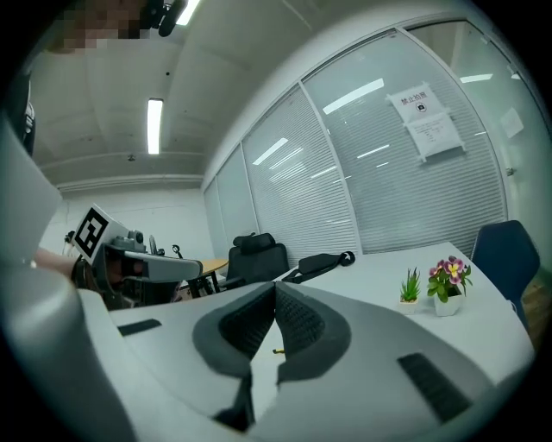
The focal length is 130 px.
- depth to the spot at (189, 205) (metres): 3.067
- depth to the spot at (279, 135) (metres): 1.171
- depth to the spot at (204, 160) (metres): 2.959
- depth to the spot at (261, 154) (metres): 1.387
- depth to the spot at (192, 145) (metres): 2.817
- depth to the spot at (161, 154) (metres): 2.066
